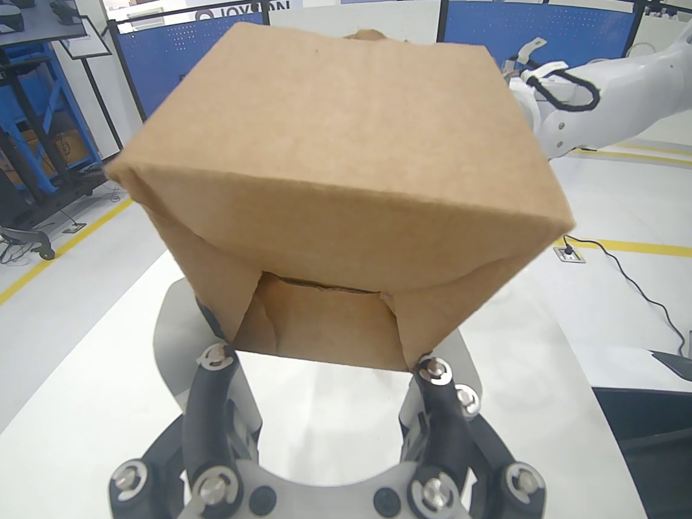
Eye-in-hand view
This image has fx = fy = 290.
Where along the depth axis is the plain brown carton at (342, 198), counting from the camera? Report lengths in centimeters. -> That's 4.8 cm.
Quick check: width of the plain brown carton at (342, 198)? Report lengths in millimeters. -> It measures about 107 mm.
